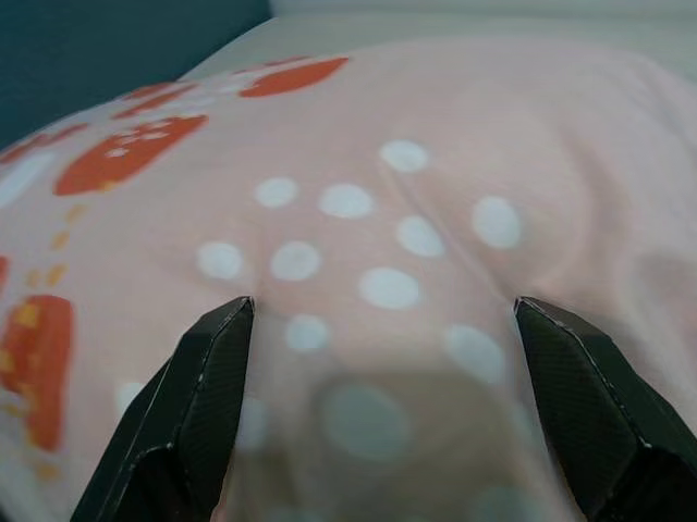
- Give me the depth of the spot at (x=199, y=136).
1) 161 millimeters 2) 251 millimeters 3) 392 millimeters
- 1)
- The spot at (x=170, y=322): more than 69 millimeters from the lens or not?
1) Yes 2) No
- 1)
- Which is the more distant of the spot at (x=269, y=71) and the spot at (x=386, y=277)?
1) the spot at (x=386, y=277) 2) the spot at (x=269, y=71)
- 2)
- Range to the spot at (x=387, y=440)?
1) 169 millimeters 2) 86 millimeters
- 2)
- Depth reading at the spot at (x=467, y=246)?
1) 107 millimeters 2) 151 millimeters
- 1)
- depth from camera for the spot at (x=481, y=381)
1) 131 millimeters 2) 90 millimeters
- 2)
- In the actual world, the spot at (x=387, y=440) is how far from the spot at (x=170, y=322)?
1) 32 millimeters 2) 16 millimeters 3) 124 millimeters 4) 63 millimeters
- 4)
